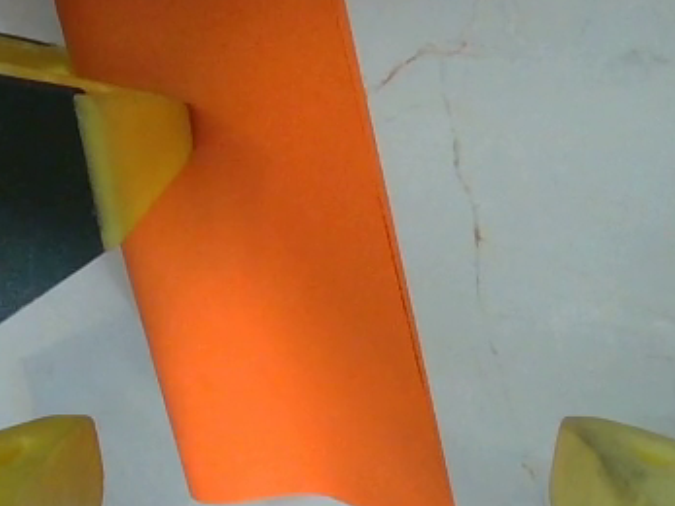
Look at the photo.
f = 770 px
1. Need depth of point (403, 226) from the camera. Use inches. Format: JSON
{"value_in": 6.2}
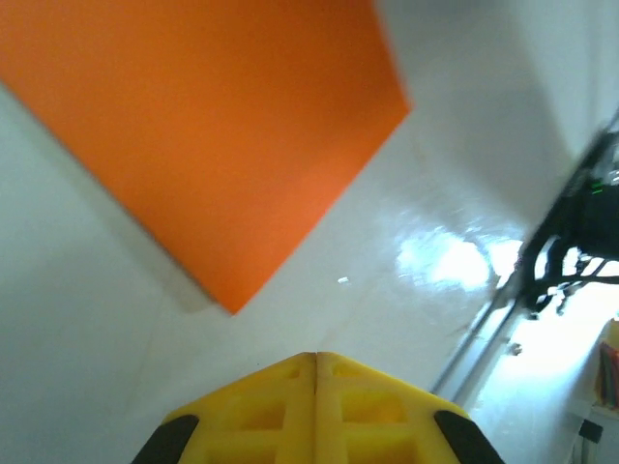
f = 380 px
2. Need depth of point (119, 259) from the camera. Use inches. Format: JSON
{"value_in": 3.3}
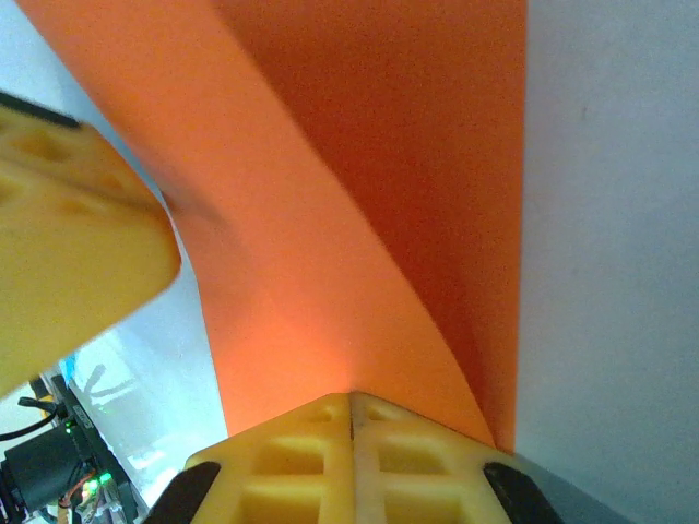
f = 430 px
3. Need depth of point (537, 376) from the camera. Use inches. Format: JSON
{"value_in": 2.4}
